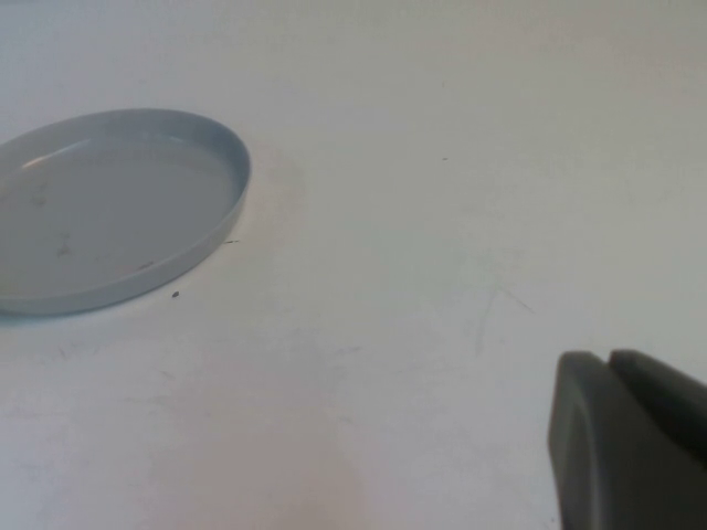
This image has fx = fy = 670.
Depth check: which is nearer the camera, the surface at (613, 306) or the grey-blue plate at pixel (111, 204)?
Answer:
The surface at (613, 306) sits closer.
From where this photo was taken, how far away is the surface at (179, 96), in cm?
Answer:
54.3 cm from the camera.
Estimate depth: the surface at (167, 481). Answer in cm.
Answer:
The camera is 26.7 cm from the surface at (167, 481).
